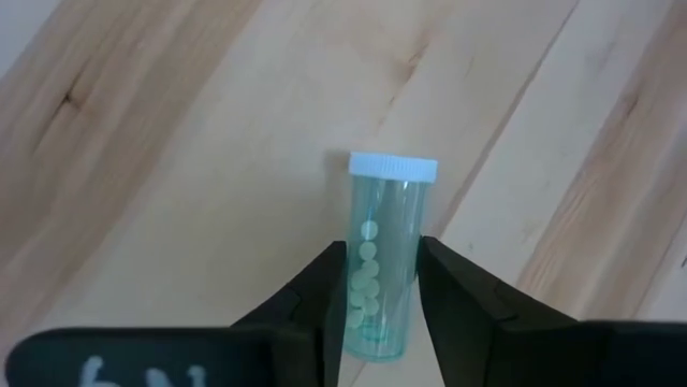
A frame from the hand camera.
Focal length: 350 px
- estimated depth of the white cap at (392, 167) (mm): 103
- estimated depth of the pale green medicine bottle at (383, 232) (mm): 110
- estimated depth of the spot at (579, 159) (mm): 148
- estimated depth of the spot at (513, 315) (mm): 61
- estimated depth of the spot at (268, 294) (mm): 109
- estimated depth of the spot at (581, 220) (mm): 152
